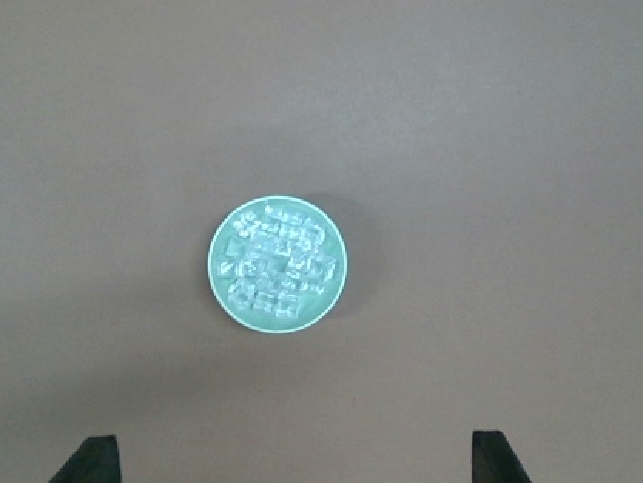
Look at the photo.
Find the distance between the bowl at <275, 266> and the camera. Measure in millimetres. Approximately 601 millimetres.
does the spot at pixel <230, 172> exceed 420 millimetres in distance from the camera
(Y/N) Y.
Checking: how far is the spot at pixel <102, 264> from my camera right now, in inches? Approximately 24.7 inches.
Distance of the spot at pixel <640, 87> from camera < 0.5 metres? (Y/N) N.
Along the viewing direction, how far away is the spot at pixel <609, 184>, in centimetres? Approximately 64.1 centimetres.
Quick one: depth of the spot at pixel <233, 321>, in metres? Approximately 0.639 metres.
